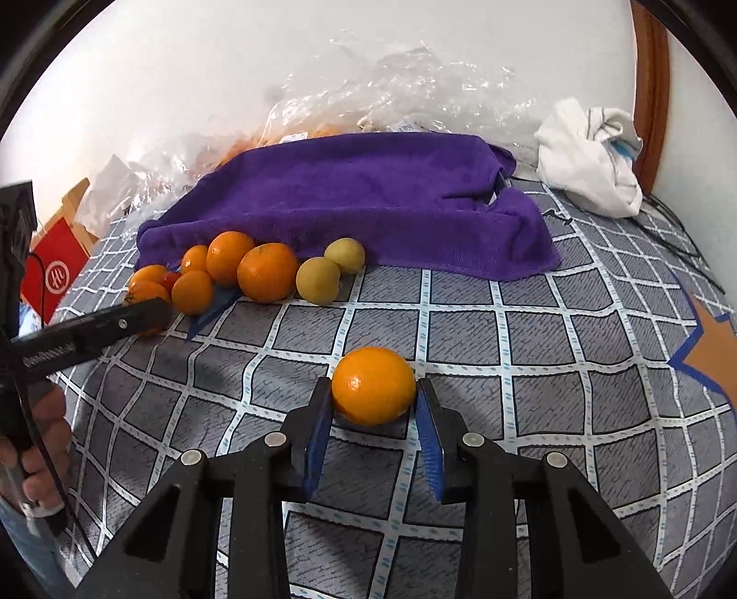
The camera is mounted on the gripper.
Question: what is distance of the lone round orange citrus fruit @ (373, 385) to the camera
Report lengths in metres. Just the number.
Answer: 0.101

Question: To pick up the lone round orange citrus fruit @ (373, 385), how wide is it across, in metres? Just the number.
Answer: 0.033

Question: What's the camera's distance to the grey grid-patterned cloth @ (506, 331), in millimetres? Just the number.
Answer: 139

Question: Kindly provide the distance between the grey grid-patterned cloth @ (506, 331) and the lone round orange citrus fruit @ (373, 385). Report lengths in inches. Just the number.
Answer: 3.2

